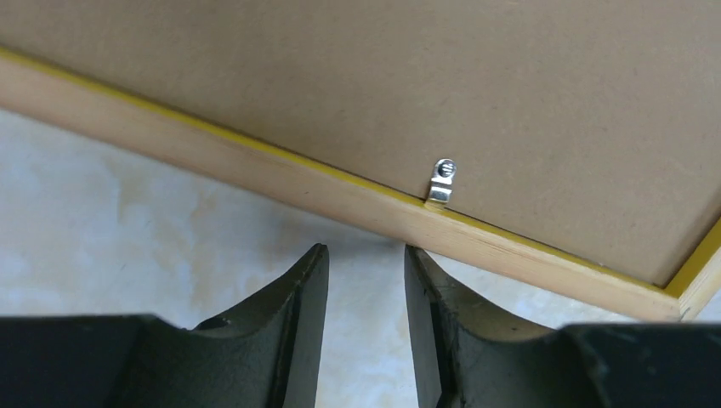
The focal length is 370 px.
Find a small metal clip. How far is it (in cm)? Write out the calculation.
Position in the image: (444, 170)
Opposite edges: (436, 206), (447, 159)
Apparent size = sqrt((447 - 436)^2 + (206 - 159)^2) = 48 px
Actual size: about 1.9 cm
Depth = focal length * actual size / apparent size = 370 * 1.9 / 48 = 14.6 cm
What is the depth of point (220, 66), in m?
0.12
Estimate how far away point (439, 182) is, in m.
0.14
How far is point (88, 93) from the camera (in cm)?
12.0
